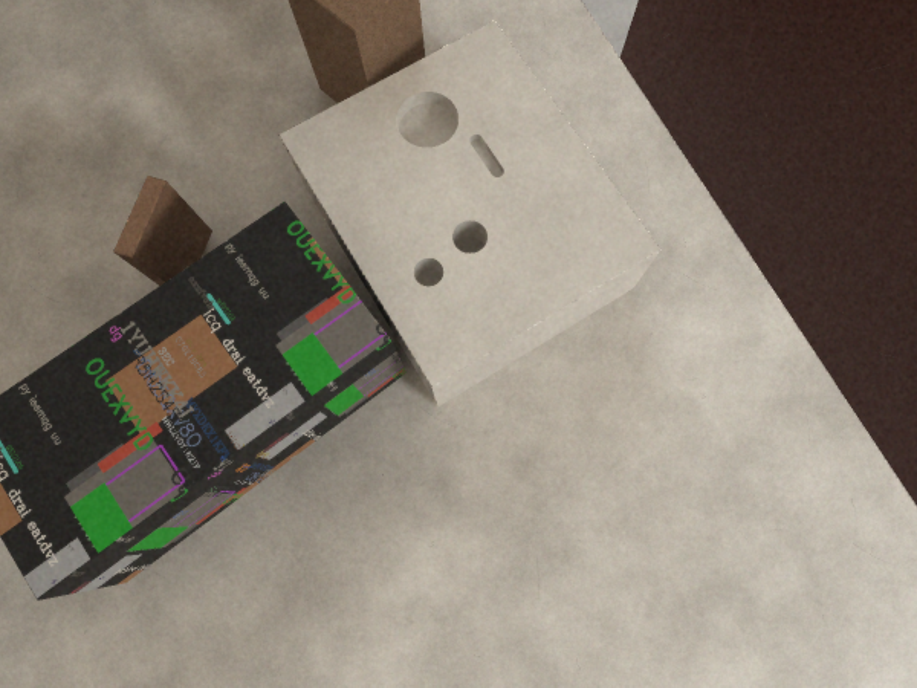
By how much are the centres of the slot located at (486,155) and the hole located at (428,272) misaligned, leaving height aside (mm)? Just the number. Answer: 78
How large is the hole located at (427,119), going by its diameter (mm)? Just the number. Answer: 37
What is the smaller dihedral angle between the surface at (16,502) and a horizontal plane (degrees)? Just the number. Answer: 0
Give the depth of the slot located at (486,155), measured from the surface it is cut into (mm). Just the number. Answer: 6
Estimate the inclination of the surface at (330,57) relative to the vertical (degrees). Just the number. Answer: 0
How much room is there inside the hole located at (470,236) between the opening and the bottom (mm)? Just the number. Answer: 26
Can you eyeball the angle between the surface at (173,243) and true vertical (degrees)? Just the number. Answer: 0
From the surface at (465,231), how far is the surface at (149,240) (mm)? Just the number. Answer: 179
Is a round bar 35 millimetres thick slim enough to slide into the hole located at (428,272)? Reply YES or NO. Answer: NO.
